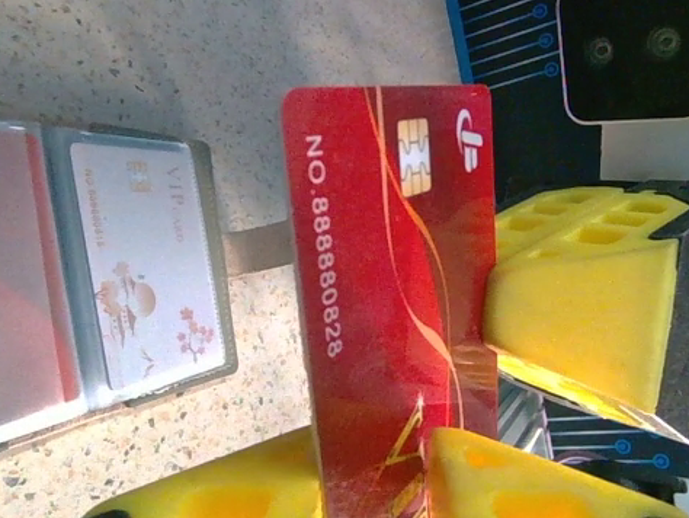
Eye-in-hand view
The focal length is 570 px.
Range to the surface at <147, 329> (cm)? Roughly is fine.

21

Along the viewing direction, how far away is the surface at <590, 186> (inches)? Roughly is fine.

6

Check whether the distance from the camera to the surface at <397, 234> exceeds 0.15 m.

no

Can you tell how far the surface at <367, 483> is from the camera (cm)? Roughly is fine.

8

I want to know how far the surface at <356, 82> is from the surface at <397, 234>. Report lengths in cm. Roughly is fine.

35

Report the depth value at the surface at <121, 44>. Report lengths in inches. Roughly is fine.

9

